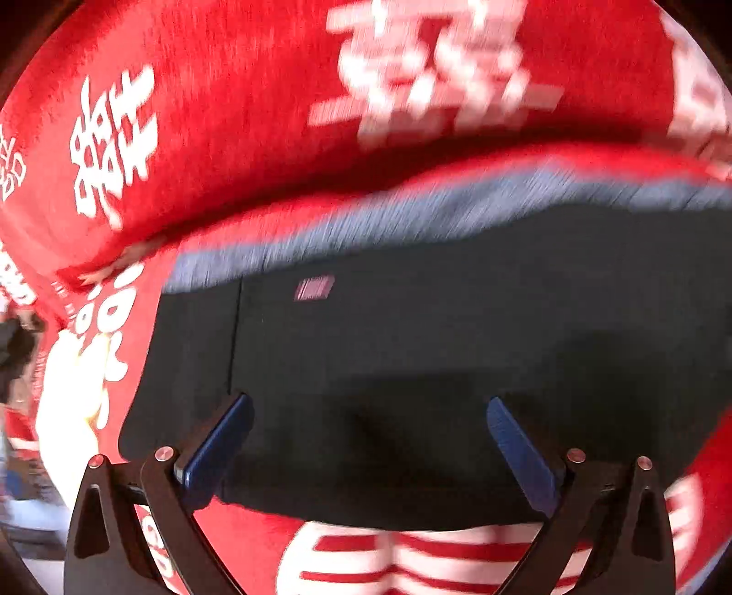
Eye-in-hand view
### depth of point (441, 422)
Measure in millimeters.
114 mm

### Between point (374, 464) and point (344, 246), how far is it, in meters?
0.122 m

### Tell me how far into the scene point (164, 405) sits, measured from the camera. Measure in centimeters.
14.4 cm

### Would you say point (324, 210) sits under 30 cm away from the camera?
yes

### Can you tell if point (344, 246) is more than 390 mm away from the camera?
no

